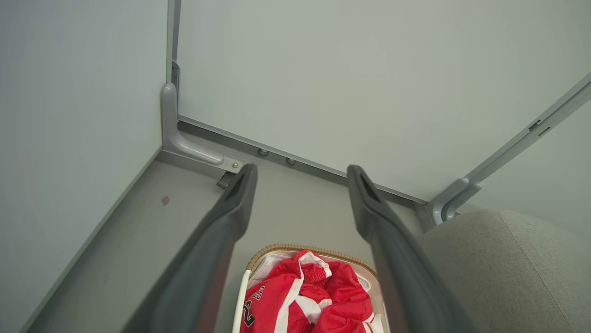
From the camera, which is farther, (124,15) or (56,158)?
(124,15)

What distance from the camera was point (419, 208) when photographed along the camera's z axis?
0.894 meters

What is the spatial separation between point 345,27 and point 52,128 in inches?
20.26

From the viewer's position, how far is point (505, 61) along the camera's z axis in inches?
19.84

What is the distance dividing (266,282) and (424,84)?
57.0cm

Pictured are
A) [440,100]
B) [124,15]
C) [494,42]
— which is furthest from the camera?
[440,100]

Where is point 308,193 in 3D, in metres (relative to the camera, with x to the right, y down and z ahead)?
(0.040, 0.114, 0.749)

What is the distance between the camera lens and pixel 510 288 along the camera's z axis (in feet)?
1.288

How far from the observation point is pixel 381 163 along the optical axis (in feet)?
2.413

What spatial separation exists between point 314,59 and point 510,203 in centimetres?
91.7

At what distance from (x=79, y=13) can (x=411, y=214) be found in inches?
40.34

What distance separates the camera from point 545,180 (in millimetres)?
736

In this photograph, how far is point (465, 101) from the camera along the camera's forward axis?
57.9 cm

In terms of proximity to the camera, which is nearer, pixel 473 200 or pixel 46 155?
pixel 46 155

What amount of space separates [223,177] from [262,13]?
1.316 ft

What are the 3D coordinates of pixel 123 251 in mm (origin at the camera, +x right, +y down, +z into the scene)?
(-353, 189, 447)

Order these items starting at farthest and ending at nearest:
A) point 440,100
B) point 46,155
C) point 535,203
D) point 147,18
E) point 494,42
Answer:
point 535,203
point 440,100
point 494,42
point 147,18
point 46,155

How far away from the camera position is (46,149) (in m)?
0.233

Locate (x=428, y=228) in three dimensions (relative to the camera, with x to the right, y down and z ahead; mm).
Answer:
(498, 261, 838)

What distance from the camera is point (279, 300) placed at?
0.365 metres

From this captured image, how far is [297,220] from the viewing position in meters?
0.658

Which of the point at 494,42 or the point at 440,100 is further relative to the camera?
the point at 440,100

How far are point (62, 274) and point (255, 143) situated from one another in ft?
1.659
